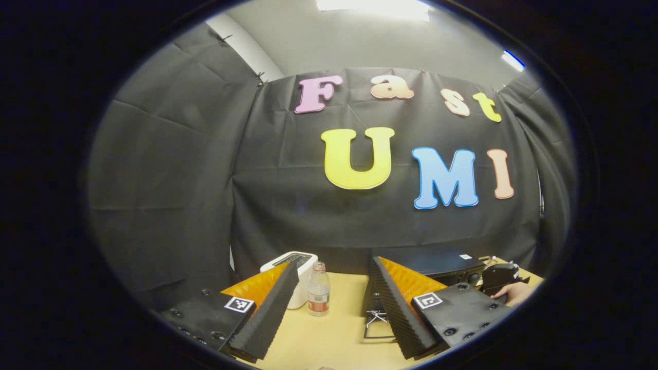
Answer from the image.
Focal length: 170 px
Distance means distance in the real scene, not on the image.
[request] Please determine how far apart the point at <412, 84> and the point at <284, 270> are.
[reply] That's roughly 117.4 centimetres.
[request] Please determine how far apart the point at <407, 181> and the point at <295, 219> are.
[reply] That's roughly 55.3 centimetres.
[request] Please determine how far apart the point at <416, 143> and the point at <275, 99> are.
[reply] That's roughly 92.6 centimetres.
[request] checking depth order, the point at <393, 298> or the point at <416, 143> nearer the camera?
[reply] The point at <393, 298> is closer.
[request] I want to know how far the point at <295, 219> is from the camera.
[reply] Roughly 74.9 centimetres from the viewpoint.
